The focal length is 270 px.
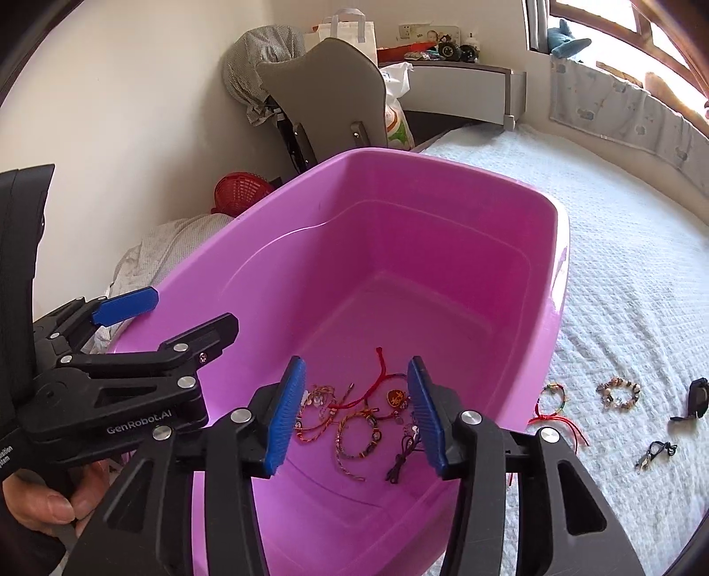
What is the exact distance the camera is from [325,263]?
1.063 feet

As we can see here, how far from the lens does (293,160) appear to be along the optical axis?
1.04 m

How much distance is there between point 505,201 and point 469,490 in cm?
24.5

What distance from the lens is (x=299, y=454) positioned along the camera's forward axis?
0.26 m

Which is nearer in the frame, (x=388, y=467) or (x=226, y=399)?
(x=388, y=467)

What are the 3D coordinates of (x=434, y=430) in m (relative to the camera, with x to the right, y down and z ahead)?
(0.024, 0.040, 0.076)

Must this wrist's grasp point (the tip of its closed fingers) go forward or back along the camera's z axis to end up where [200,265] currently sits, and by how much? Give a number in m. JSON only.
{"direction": "forward", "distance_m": 0.073}

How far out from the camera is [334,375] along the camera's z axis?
1.029 ft

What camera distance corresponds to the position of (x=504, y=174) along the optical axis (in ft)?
1.80

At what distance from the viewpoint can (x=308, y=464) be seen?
253 millimetres

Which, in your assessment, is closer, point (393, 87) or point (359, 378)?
point (359, 378)

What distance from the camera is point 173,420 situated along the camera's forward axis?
0.08 metres

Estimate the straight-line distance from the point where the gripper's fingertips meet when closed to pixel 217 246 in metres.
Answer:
0.17

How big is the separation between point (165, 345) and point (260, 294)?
0.555 ft

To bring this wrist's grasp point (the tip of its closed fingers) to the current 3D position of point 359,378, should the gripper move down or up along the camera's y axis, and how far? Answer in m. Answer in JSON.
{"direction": "down", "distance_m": 0.051}

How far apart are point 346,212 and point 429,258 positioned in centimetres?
11.6

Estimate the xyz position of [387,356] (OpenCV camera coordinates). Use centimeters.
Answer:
(3.8, 6.4, 31.8)

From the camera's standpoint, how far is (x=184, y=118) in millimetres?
741

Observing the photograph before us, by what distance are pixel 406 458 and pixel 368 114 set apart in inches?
30.24

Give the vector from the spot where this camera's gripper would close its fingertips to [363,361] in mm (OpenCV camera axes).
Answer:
(8, 34, 190)

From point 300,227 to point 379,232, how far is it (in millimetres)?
114

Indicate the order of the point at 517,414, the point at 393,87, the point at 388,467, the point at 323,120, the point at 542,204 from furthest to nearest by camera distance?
the point at 323,120 → the point at 393,87 → the point at 388,467 → the point at 542,204 → the point at 517,414

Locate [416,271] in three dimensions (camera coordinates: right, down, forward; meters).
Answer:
(0.080, -0.041, 0.355)

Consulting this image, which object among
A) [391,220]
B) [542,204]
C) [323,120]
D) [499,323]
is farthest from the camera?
[323,120]

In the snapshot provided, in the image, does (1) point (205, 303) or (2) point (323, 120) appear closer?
(1) point (205, 303)

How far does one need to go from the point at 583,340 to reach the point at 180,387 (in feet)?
1.40

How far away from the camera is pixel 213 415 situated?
253mm
